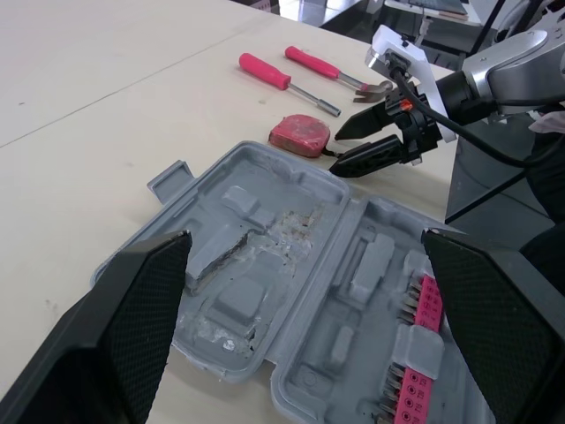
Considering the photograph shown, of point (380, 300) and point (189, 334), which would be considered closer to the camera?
point (189, 334)

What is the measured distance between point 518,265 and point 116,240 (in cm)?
26.0

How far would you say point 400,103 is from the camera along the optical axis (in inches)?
11.67

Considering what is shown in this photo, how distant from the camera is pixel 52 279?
234mm

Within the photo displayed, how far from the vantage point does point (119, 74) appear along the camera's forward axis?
1.470 feet

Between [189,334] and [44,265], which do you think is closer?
[189,334]

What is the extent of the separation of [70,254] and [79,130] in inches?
6.50

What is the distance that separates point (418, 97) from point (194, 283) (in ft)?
0.78

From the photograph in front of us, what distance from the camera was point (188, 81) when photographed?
46.1 cm

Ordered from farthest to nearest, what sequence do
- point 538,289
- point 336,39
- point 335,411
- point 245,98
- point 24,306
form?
point 336,39
point 245,98
point 24,306
point 335,411
point 538,289

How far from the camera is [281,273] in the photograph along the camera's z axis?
0.837 feet

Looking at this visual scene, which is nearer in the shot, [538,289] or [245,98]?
[538,289]

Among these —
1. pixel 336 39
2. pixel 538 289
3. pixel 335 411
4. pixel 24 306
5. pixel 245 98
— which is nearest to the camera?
pixel 538 289

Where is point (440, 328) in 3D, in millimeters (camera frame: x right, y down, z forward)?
(108, 78, 235)

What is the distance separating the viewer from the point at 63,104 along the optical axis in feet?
1.25

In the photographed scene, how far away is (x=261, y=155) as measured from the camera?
13.22 inches

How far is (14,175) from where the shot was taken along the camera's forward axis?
0.30m

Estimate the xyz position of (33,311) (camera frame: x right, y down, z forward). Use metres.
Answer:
(-0.157, 0.061, 0.217)

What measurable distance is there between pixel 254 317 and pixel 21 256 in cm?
17.1

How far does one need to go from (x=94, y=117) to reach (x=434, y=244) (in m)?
0.39

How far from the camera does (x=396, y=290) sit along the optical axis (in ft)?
0.84

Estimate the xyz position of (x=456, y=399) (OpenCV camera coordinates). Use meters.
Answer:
(0.105, 0.111, 0.206)
